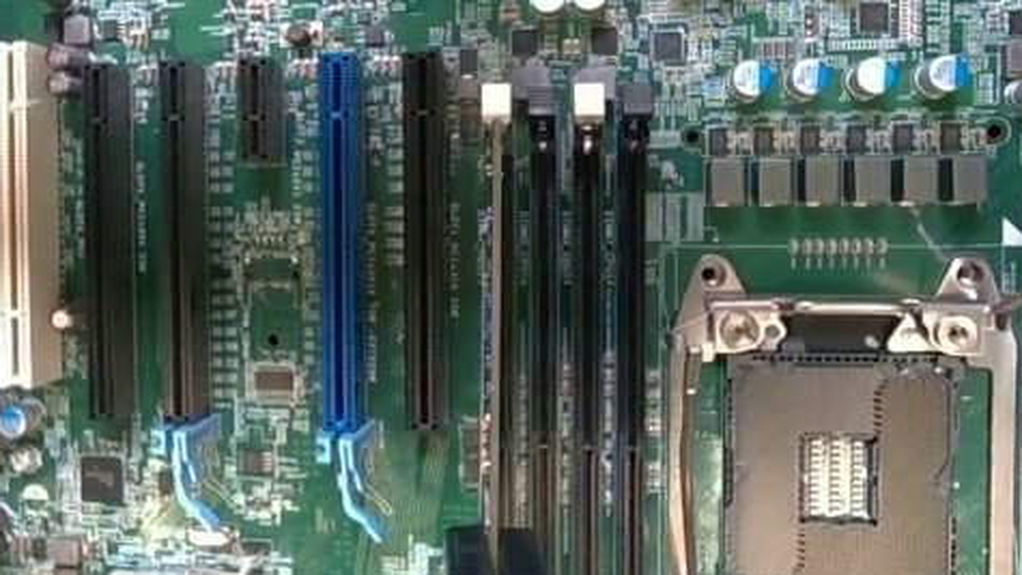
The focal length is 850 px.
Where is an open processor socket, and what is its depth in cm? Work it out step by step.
Pixel: (840, 470)
Edges: (670, 492), (1013, 489)
Size in the image = sqrt((1013 - 670)^2 + (492 - 489)^2) = 343 px
Physical size ≈ 7.6 cm
Depth = focal length * physical size / size in the image = 850 * 7.6 / 343 = 18.8 cm
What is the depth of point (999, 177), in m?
0.19
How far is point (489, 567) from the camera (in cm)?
12.2
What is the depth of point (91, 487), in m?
0.22
